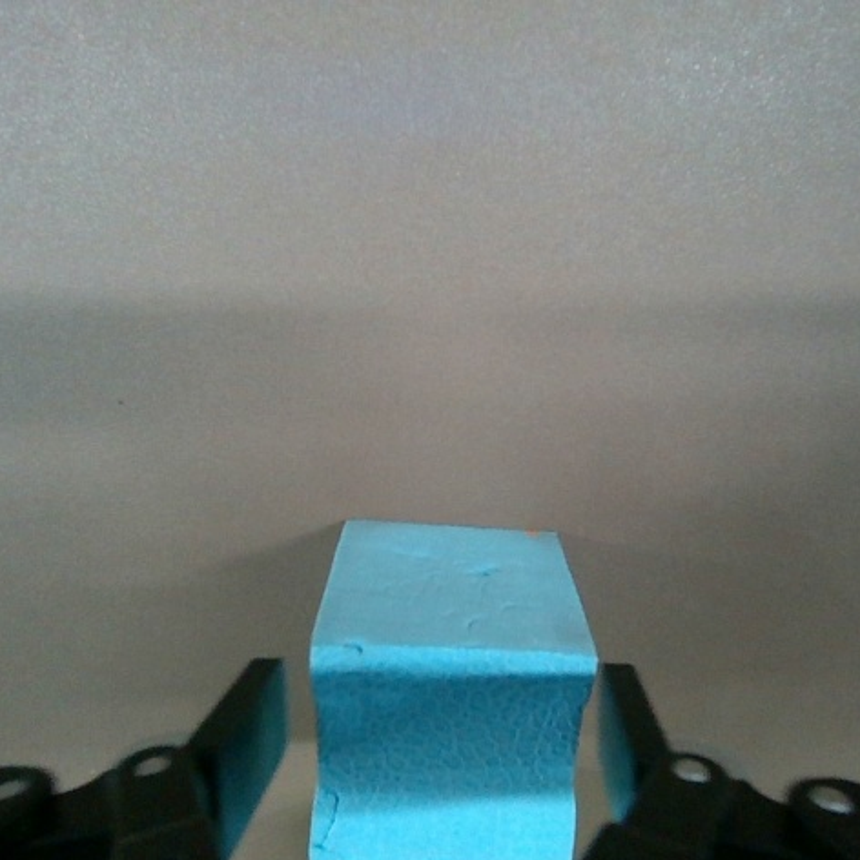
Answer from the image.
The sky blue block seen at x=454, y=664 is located 1.3in from the end effector's fingertips.
